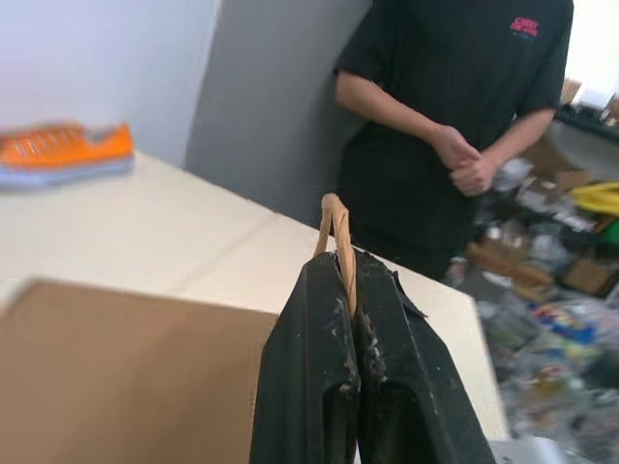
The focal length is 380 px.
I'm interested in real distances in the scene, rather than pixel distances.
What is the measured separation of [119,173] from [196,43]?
0.414 metres

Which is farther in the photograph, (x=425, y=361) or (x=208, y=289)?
(x=208, y=289)

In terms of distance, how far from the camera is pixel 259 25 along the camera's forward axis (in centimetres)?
90.6

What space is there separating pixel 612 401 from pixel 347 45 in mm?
1358

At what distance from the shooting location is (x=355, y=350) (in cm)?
6.7

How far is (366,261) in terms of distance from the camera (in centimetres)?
8.2

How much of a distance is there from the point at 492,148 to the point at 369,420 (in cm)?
92.8

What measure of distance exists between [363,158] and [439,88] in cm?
22.8

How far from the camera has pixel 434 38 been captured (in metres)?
0.820

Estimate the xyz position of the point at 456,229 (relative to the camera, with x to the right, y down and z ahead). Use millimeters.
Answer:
(363, -12, 935)

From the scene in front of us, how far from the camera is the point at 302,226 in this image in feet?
2.383

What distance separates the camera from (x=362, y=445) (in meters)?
0.064

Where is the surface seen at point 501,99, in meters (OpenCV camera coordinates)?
(0.434, -0.305, 0.848)

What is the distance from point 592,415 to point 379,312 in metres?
1.561

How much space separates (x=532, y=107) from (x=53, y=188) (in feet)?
3.191

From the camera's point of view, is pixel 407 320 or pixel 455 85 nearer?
pixel 407 320

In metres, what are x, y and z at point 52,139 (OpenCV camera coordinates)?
(-0.359, -0.134, 0.530)

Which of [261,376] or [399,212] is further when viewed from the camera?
[399,212]

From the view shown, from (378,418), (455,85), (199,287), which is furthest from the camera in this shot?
(455,85)

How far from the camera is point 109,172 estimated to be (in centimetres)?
61.8

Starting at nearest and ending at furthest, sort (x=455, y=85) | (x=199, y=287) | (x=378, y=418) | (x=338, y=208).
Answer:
(x=378, y=418), (x=338, y=208), (x=199, y=287), (x=455, y=85)

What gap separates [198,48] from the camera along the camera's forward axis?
891 mm

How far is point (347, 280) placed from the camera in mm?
74
